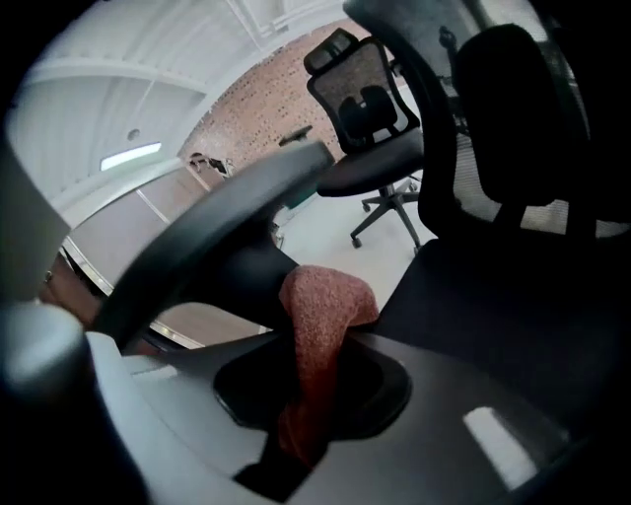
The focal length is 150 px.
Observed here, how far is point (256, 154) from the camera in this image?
7.560 feet

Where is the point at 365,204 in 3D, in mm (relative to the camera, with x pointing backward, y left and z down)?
(-1099, -365, -388)

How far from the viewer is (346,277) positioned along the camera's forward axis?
94 millimetres

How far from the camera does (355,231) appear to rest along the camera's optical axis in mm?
892

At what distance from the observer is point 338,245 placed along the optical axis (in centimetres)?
107.3

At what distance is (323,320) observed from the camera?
0.076 metres

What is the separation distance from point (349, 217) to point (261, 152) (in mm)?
2270

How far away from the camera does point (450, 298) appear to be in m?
0.126

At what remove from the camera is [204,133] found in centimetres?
190.1

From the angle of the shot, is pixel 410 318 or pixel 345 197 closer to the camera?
pixel 410 318

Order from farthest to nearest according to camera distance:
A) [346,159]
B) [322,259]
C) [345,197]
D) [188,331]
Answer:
[345,197], [322,259], [346,159], [188,331]

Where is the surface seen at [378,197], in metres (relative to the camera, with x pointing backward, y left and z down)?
(-0.936, -0.406, -0.386)

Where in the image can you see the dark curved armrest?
(222, 232)

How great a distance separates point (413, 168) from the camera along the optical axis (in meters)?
0.389

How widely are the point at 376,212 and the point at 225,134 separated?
302.8cm

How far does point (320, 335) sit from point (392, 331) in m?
0.097

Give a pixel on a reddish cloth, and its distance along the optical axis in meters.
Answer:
[320,330], 0.074 meters

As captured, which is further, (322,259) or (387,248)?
(322,259)

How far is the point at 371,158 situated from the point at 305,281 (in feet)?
2.262
